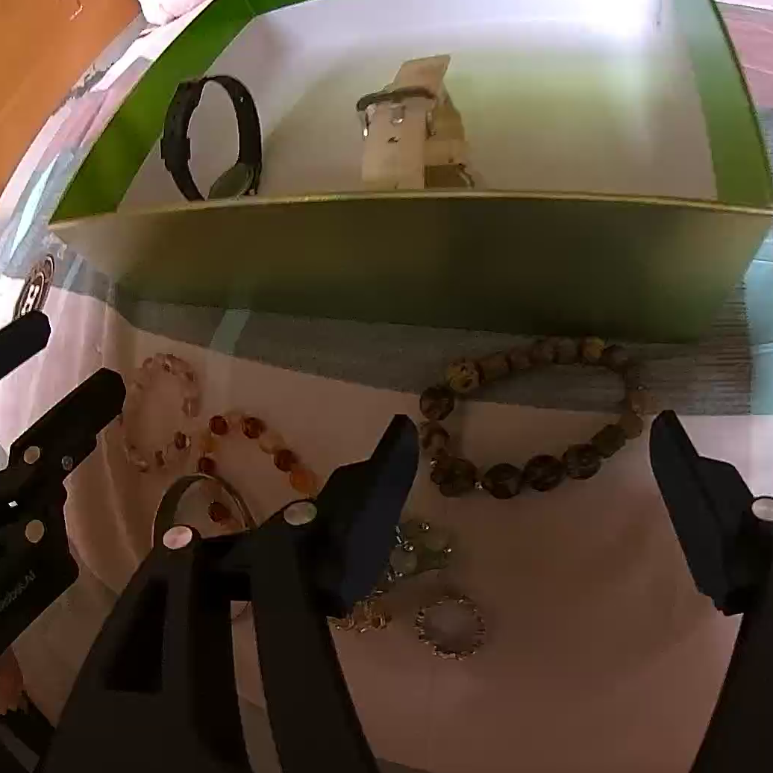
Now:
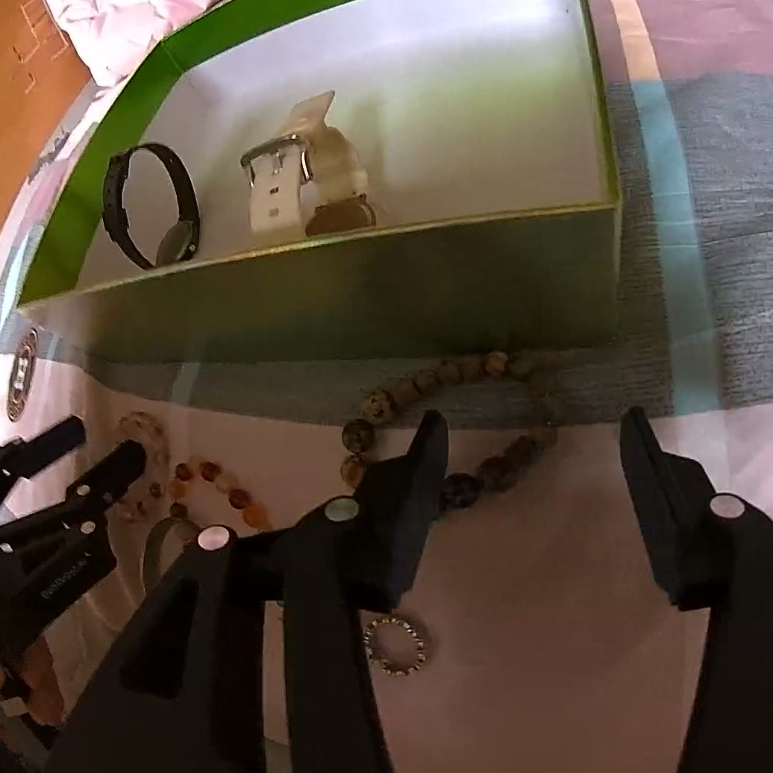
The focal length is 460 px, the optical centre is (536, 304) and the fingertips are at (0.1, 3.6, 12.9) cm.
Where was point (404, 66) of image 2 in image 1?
[490, 47]
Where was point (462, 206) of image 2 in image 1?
[579, 185]
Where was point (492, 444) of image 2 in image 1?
[581, 429]
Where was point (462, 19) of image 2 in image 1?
[552, 12]
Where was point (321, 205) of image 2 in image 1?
[426, 165]
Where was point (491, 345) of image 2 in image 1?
[587, 330]
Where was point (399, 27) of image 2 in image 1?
[485, 10]
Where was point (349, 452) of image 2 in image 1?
[426, 418]
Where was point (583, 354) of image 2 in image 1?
[673, 349]
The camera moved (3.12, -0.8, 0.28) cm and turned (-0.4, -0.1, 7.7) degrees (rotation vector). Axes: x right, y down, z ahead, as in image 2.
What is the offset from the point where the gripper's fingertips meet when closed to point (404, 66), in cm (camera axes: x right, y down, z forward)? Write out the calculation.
In image 1: (490, 47)
Lens distortion: too large to triangulate
Depth: about 22.2 cm
Right of the camera: about -7.3 cm
Down from the camera: about -13.2 cm
Offset = (right, down, depth) - fingertips = (-7.3, -13.2, 22.2) - (0.1, 3.6, 12.9) = (-7.4, -16.8, 9.3) cm
Between the fingers? no
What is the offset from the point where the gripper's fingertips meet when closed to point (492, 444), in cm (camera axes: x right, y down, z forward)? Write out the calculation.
In image 1: (581, 429)
Lens distortion: small
With the camera's turn undone = (581, 429) rotated by (0.4, 0.1, -7.7) degrees = (598, 418)
Disparity in x = 598 - 492 = 106 px
Pixels from centre = 598 - 536 = 62 px
Depth = (focal length * move right - pixels from centre * move ahead) / disparity = (460 * 3.12 - 62 * 0.28) / 106 = (1435.2 - 17.36) / 106 = 1417.84 / 106 = 13.4 cm
Right of the camera = (x - centre x) * depth / focal length = (492 - 536) * 13.4 / 460 = -1.3 cm
Down from the camera = (y - centre y) * depth / focal length = (444 - 304) * 13.4 / 460 = 4.1 cm
Offset = (right, down, depth) - fingertips = (-1.3, 4.1, 13.4) - (0.1, 3.6, 12.9) = (-1.4, 0.5, 0.5) cm
Between the fingers? yes
